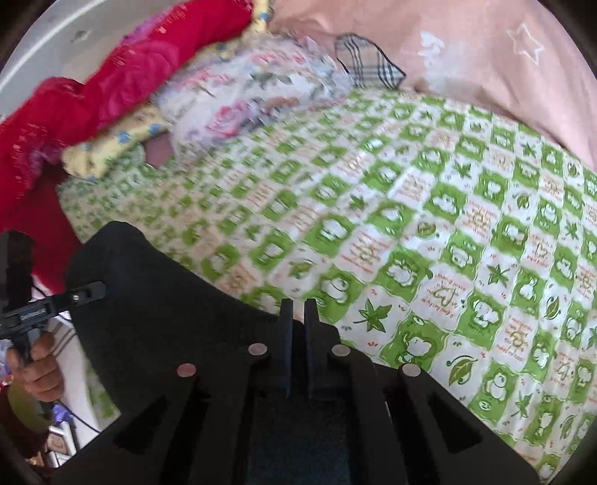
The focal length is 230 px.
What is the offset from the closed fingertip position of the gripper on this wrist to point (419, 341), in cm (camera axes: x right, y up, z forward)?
(8.7, -3.2, 0.8)

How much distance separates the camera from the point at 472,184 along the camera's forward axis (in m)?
0.187

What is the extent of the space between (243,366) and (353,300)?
0.418 feet

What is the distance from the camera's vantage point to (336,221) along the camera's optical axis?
22.6 centimetres

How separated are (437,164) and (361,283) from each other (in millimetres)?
167

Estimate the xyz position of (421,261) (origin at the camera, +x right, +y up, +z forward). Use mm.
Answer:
(106, -13, 174)

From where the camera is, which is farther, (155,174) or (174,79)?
(155,174)

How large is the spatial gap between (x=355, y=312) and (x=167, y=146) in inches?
22.67

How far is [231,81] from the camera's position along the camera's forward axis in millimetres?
376

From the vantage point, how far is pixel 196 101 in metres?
0.380

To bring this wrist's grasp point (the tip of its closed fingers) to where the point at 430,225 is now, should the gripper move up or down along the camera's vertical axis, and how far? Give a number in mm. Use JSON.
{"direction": "up", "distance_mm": 56}

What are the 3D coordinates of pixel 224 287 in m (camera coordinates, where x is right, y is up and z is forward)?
(-0.072, -0.041, 0.218)

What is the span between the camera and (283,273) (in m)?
0.210

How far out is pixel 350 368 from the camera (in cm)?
6.3

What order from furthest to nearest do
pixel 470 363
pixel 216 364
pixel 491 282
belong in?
1. pixel 491 282
2. pixel 470 363
3. pixel 216 364

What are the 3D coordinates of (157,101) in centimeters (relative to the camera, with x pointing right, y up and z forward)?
(-32.9, 34.2, 38.8)

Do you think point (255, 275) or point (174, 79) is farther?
point (174, 79)

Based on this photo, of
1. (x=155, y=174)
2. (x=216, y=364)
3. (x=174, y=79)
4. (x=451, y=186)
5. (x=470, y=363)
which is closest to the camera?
(x=216, y=364)

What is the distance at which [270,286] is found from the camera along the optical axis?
8.07 inches

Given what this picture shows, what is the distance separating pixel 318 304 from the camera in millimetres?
181

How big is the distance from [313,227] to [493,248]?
0.185 m

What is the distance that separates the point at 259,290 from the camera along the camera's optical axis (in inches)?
8.08

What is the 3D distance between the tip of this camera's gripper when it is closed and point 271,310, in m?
0.067

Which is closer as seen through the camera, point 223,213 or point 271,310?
point 271,310

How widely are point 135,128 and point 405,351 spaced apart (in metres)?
0.611

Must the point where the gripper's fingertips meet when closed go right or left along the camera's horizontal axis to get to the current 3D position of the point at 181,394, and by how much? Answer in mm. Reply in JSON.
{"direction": "left", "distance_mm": 33}
